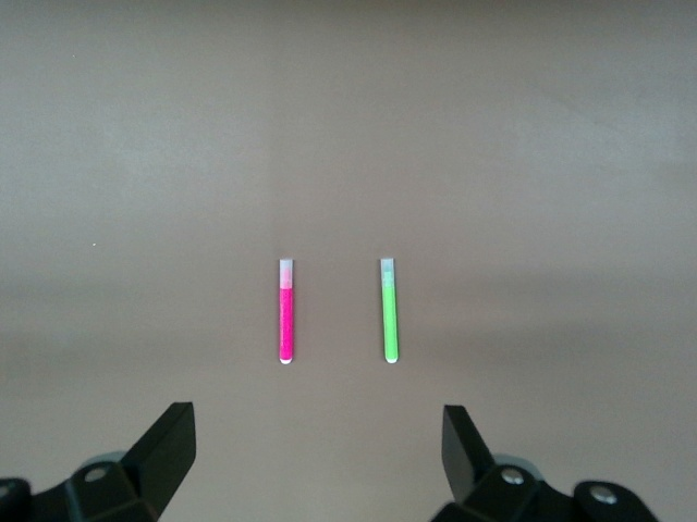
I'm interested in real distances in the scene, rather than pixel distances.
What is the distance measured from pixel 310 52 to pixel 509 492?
498 millimetres

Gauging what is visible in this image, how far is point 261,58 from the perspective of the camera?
0.490 m

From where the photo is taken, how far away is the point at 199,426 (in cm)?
55.5

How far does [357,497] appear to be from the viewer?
56.7cm

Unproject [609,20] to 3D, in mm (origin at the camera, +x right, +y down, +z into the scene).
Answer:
(297, -280, 480)

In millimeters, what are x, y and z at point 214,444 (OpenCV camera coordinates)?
(-183, 242, 558)

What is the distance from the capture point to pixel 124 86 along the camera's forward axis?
496 mm

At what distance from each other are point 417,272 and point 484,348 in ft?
0.431

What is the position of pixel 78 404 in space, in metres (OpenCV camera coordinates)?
(-0.360, 0.187, 0.552)

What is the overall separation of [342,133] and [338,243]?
131 millimetres

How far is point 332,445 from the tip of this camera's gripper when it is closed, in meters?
0.433

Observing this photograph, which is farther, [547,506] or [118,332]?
[118,332]

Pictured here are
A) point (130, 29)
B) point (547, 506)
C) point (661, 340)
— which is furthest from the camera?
point (661, 340)

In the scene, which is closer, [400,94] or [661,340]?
[400,94]

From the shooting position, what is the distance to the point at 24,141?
0.505m

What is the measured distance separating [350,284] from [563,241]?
268 millimetres

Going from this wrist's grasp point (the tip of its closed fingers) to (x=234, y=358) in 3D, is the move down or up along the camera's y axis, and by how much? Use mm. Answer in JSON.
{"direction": "down", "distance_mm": 63}

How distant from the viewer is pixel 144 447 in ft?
0.392

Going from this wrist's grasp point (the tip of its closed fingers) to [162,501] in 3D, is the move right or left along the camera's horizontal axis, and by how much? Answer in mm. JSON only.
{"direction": "left", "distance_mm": 45}

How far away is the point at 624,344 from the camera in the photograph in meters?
0.533

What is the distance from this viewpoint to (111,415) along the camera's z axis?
21.80 inches

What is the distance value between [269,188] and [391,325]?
0.225 meters

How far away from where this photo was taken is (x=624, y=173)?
1.652ft

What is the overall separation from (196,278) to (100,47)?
0.964 feet

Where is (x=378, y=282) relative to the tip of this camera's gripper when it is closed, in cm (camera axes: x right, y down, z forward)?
(4.5, -3.6, 36.1)

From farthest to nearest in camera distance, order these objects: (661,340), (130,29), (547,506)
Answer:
(661,340) → (130,29) → (547,506)

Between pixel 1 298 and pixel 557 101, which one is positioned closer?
pixel 557 101
